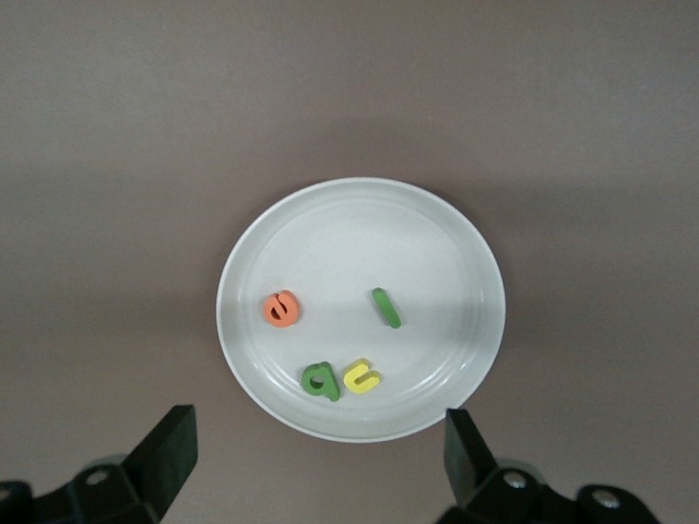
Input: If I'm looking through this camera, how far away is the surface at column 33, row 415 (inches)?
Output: 13.5 in
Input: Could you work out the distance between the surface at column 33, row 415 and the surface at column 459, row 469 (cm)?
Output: 37.1 cm
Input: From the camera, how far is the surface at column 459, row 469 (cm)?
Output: 12.8 cm
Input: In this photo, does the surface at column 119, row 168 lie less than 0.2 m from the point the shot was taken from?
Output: Nope
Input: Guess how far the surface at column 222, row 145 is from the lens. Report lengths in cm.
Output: 28.1 cm
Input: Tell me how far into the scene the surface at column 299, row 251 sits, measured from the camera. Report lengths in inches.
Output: 11.7 in
